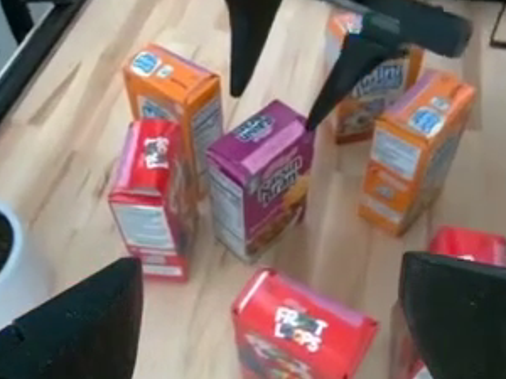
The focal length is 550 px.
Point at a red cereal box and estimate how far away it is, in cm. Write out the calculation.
Pixel: (306, 337)
Edge pixels: (233, 316), (352, 374)
Apparent span = √((352 − 233)² + (374 − 316)²) = 132 px
True span ≈ 7.3 cm
Distance = focal length × true span / apparent span = 550 × 7.3 / 132 = 30.4 cm
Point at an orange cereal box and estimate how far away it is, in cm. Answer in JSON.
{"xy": [385, 85], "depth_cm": 49.0}
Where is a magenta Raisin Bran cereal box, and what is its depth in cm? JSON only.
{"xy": [260, 155], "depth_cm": 38.3}
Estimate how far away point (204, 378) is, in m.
0.413
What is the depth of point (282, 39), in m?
0.642
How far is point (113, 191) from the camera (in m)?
0.374
